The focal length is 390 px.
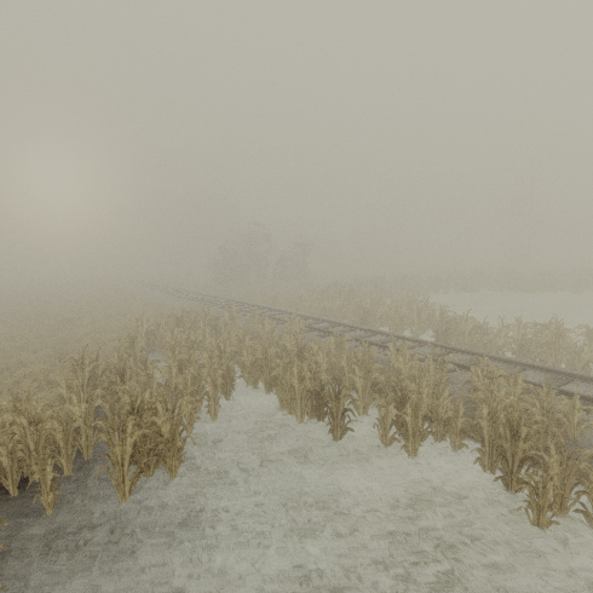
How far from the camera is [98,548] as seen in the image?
633 cm

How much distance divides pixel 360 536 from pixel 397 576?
0.89 meters

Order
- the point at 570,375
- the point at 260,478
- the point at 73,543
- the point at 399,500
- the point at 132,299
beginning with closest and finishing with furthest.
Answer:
the point at 73,543
the point at 399,500
the point at 260,478
the point at 570,375
the point at 132,299

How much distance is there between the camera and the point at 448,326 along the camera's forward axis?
1720cm

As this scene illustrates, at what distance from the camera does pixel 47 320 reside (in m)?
24.1

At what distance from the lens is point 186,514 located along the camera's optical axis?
7.20m

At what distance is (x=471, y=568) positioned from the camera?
6.28 m

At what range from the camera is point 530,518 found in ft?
22.6

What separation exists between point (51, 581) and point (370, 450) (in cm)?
681

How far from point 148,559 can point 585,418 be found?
9.58m

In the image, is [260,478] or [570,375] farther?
[570,375]

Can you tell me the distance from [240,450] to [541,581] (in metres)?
6.05

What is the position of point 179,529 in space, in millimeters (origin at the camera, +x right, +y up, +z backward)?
(-2110, -4167, -6831)

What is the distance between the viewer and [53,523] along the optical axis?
22.5 feet

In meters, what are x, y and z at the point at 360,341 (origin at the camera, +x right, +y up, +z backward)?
(2.52, -1.86, -16.12)

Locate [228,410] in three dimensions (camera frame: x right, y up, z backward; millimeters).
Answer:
(-2130, -3498, -11731)

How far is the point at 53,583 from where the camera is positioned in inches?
222

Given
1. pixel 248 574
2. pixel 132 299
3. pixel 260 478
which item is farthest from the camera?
pixel 132 299

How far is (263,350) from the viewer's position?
12547 millimetres

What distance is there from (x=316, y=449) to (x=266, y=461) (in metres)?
1.32

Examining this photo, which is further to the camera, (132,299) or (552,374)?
(132,299)

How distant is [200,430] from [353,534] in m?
5.13

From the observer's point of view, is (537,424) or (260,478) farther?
(537,424)
